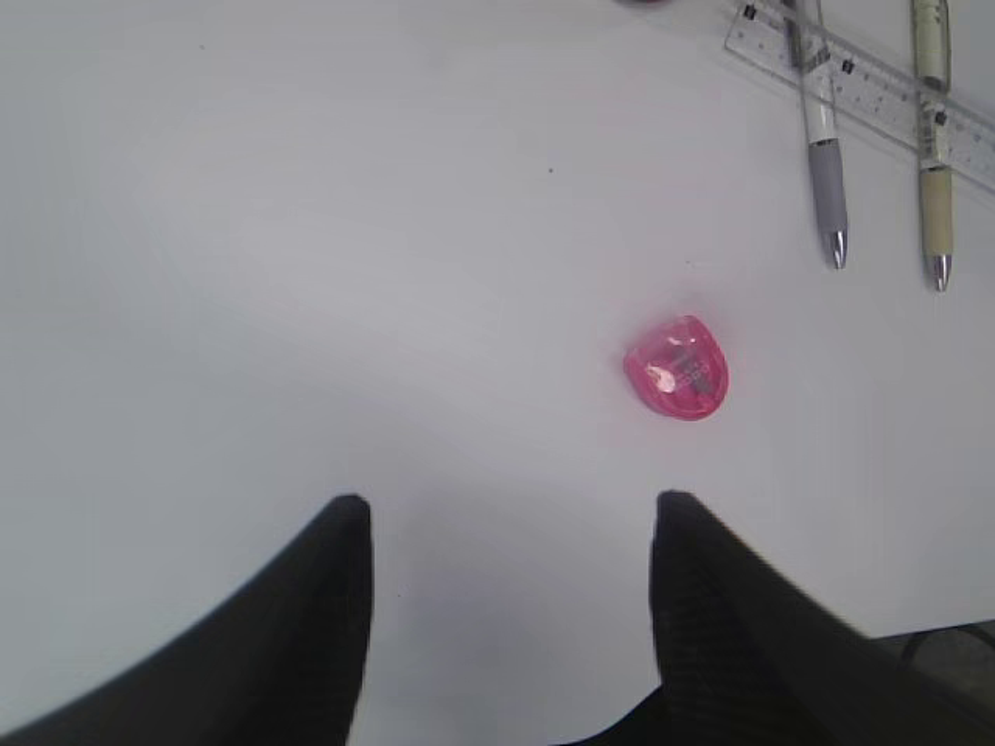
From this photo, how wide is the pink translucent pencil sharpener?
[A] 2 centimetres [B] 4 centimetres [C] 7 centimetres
[B]
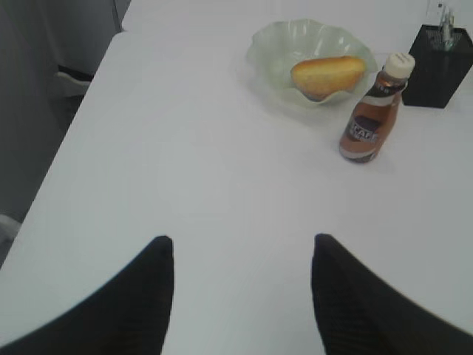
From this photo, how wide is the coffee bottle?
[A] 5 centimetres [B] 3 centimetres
[A]
